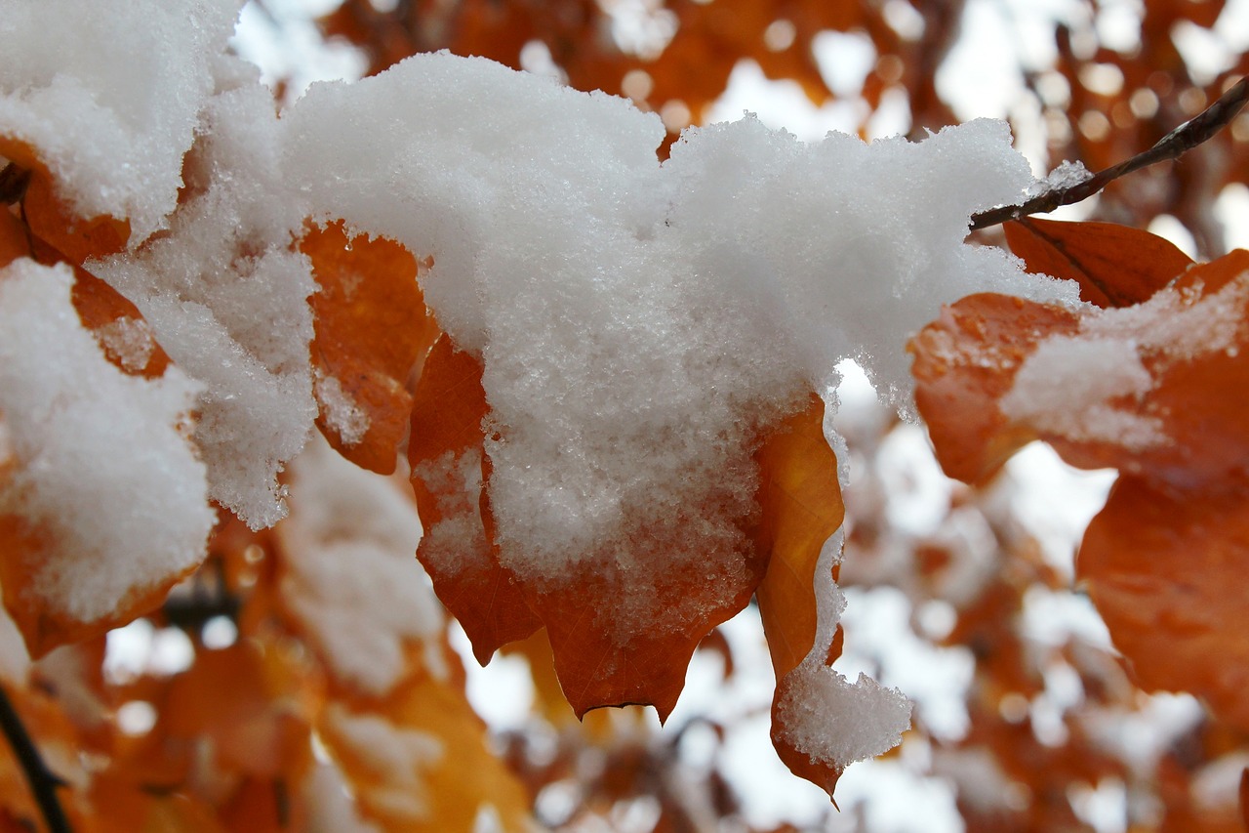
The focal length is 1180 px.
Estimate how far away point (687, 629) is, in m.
0.153
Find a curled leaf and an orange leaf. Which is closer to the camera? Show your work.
Curled leaf: at (365, 341), depth ≈ 18.6 cm
Orange leaf: at (797, 558), depth ≈ 15.0 cm
Compare the depths: 15.0 < 18.6
Closer to the camera: orange leaf
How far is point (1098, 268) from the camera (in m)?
0.165
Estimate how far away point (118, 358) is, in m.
0.139
